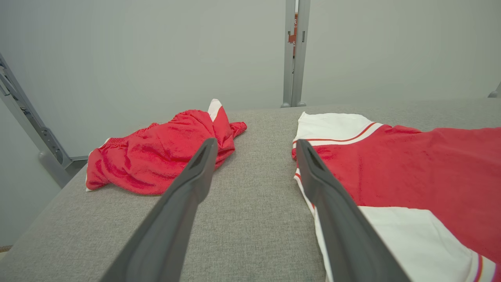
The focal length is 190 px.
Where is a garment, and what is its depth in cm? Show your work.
Position in the image: (139, 161)
Opposite edges: (86, 184), (245, 124)
Apparent span = sqrt((245 - 86)**2 + (184 - 124)**2) = 170 px
True span ~ 25.4 cm
Depth = focal length * true span / apparent span = 190 * 25.4 / 170 = 28.4 cm
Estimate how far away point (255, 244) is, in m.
0.189
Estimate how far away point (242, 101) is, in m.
0.763
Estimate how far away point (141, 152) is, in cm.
27.4
